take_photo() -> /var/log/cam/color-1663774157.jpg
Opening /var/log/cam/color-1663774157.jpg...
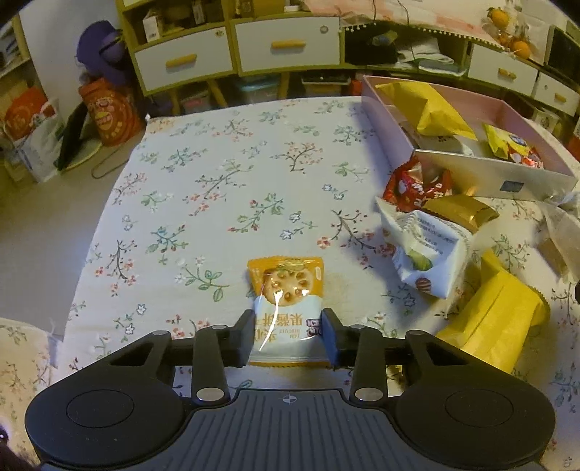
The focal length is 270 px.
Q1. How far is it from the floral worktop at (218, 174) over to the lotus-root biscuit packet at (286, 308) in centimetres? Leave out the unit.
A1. 17.3

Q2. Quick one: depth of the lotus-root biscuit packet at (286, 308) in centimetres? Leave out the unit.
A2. 14.6

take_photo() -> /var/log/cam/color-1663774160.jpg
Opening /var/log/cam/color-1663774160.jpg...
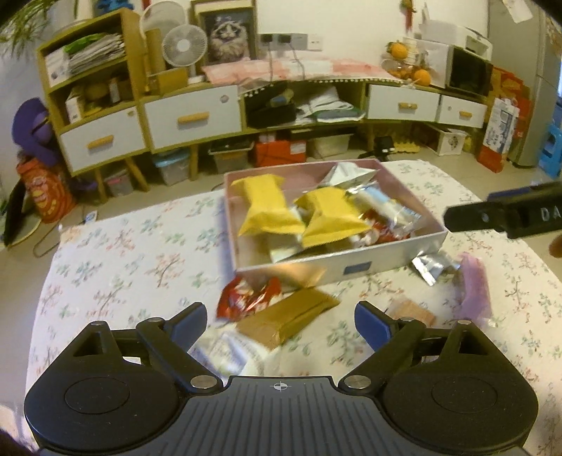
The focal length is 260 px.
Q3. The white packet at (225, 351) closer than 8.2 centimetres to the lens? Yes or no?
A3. no

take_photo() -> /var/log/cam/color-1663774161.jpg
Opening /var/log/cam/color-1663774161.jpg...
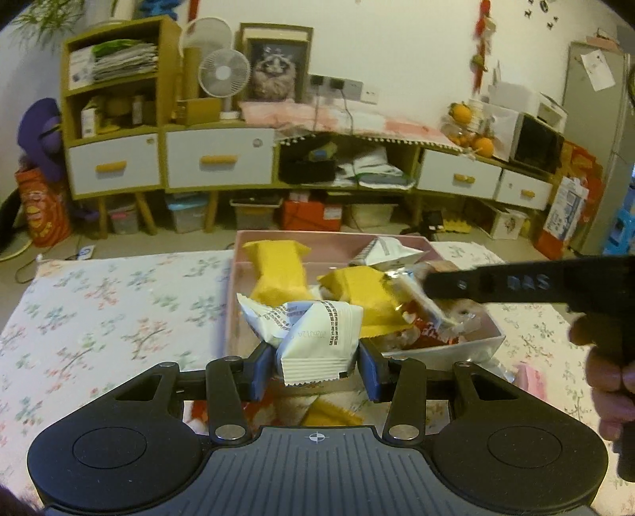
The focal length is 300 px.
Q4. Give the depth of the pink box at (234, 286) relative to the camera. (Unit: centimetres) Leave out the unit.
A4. 25.9

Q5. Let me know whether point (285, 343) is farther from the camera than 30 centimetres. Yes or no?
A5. no

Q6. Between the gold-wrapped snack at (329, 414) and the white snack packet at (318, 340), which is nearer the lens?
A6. white snack packet

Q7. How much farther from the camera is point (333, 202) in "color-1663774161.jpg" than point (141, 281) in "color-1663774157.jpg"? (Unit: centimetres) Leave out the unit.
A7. 88.4

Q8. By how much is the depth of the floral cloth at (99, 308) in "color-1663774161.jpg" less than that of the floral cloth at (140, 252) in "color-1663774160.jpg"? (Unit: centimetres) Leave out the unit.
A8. 5.7

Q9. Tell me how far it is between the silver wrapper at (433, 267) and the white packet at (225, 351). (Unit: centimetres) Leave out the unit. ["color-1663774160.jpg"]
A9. 24.2

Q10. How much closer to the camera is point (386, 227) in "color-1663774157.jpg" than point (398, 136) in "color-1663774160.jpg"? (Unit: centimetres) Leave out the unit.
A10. 116.5

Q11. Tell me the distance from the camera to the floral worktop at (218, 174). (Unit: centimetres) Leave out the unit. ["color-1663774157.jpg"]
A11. 26.0

